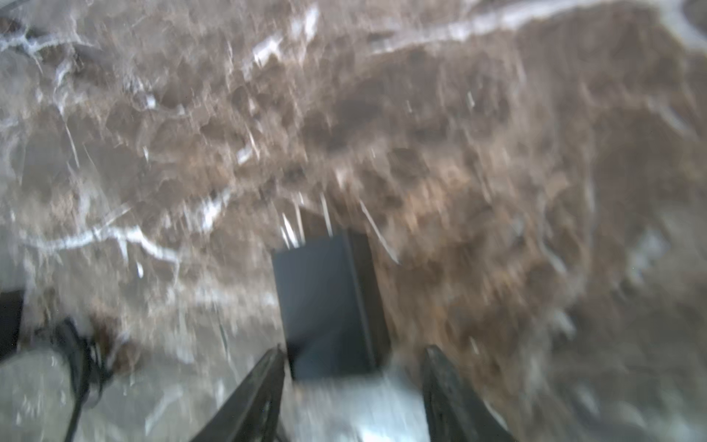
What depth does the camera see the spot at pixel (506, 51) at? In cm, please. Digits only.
9.4
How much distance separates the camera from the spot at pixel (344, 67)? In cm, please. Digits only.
11.8
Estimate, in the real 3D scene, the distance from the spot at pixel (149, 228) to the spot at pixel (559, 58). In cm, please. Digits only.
22.5
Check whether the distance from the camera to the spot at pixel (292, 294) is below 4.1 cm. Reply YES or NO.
NO
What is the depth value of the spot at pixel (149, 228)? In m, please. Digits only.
0.160
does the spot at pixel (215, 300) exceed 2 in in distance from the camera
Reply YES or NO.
YES
